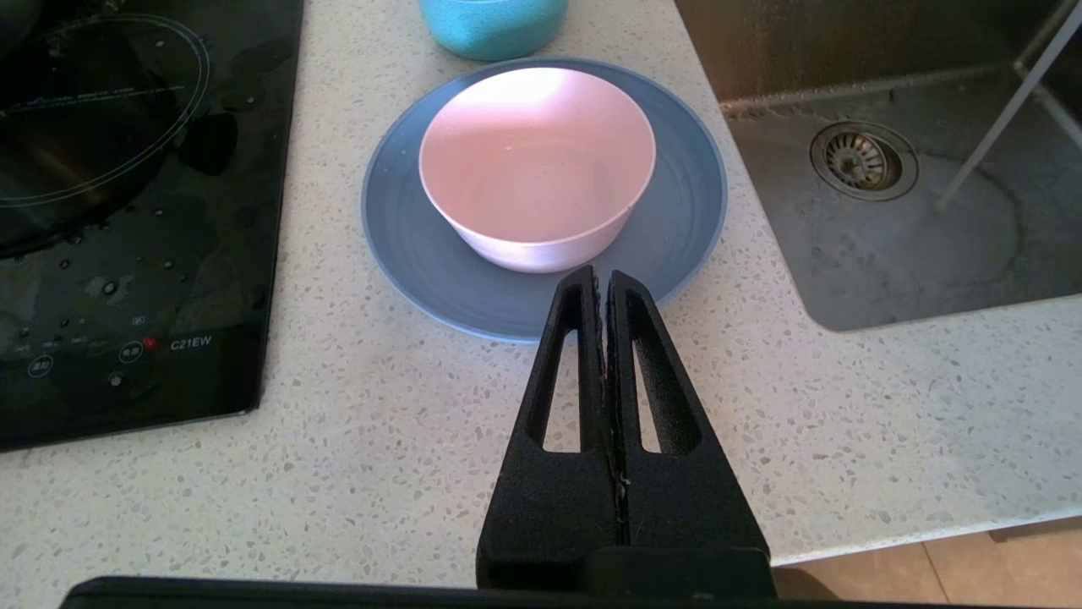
The pink bowl located at column 538, row 150 is fixed in place; which horizontal direction should the drain strainer located at column 862, row 153 be shifted to reach it?
Left
Should the grey-blue plate located at column 486, row 299 go down or up in the frame in order to reach the pink bowl located at column 538, row 150?
Up
which direction does the drain strainer located at column 862, row 153 need to be dragged to reach the grey-blue plate located at column 486, row 299, right or left?
Left
Given that the drain strainer located at column 862, row 153 won't move, must the teal bowl located at column 490, row 30 go left or right to reach it?
Right
Is the drain strainer located at column 862, row 153 less than 5 centimeters in width?
No
How does the drain strainer located at column 862, row 153 compare with the teal bowl located at column 490, row 30 in distance from the camera? Answer farther or closer.
Farther
Judging by the image, which way, down or up, should the pink bowl located at column 538, row 150 go to reach the teal bowl located at column 490, row 30?
Up
